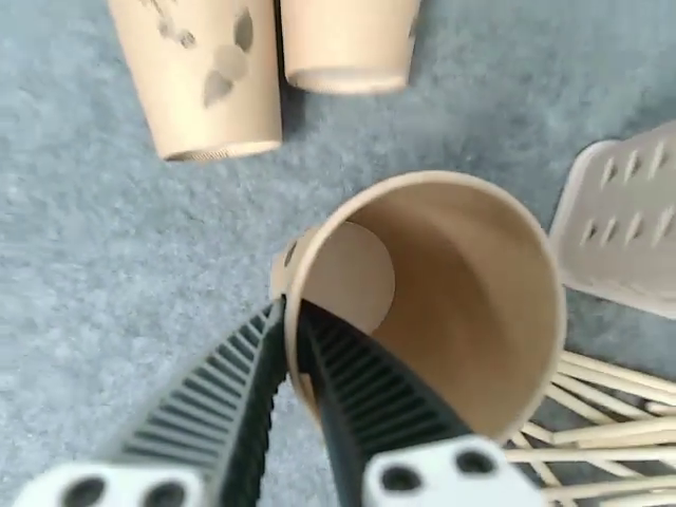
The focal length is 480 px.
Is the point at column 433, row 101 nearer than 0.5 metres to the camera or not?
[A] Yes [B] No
A
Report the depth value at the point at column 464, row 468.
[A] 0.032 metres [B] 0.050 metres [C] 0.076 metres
C
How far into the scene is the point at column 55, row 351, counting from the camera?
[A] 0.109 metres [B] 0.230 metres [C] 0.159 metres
B
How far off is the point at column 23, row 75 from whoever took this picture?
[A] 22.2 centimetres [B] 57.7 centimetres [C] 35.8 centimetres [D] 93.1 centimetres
A
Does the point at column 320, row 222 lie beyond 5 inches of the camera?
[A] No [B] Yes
B
